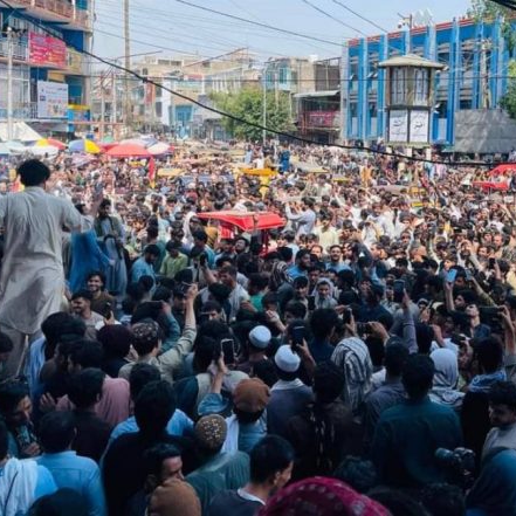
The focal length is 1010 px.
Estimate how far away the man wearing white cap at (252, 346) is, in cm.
594.3
